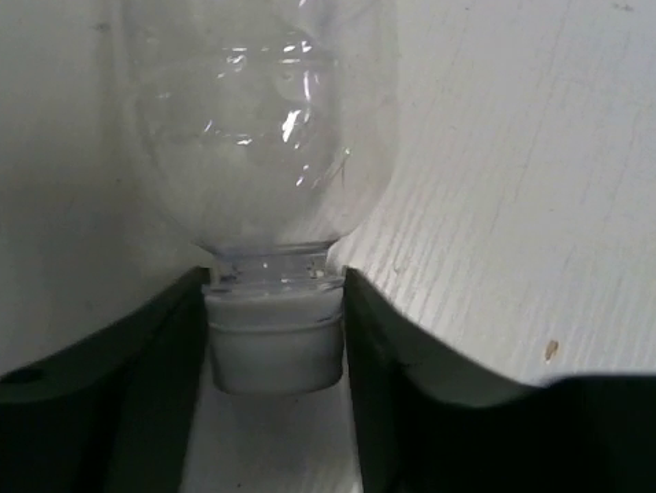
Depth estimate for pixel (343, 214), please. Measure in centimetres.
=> 15.1
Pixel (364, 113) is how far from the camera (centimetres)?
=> 15.5
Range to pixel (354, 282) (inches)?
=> 5.4
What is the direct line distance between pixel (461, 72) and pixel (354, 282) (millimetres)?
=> 77
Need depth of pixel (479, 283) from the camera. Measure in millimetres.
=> 164
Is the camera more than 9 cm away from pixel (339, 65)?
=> Yes.
